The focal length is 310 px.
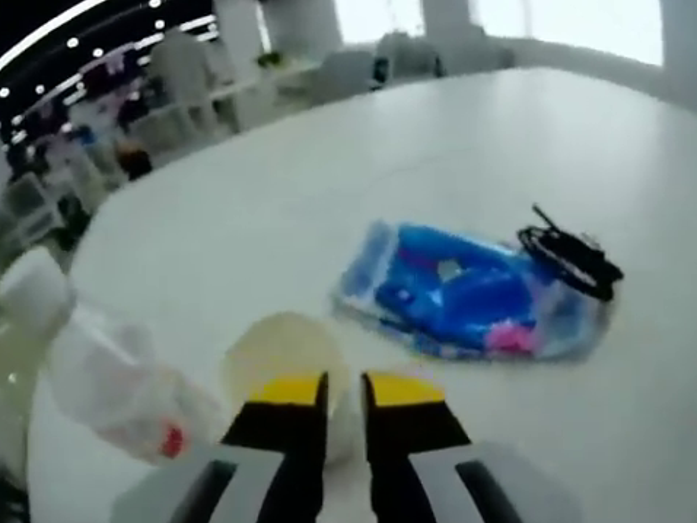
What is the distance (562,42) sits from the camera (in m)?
1.459

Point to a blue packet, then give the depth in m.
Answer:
(467, 295), 0.218 m

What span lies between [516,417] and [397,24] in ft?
12.943

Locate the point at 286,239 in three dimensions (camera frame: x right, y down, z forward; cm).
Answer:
(-7.4, -2.6, 36.3)

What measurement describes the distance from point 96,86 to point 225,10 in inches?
129.92

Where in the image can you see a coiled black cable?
(572, 258)

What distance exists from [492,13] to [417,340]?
9.716 feet

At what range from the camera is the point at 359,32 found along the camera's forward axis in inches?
134.10

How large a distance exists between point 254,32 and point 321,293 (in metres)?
5.817

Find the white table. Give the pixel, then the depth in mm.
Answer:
(299, 178), 493 mm

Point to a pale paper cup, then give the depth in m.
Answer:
(274, 345), 0.141 m

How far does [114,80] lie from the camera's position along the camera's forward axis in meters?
1.882

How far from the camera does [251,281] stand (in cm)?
31.5

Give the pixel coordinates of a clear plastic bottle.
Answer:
[113, 375]

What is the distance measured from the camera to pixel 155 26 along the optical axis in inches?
136.12

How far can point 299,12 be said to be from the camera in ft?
13.293

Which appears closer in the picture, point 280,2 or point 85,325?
point 85,325

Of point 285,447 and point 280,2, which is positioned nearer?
point 285,447

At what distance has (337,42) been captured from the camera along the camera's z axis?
3.869 metres

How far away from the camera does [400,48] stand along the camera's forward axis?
1883 mm

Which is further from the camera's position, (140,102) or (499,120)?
(140,102)

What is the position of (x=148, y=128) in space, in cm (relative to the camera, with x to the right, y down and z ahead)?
(-126.0, -81.7, 151.5)
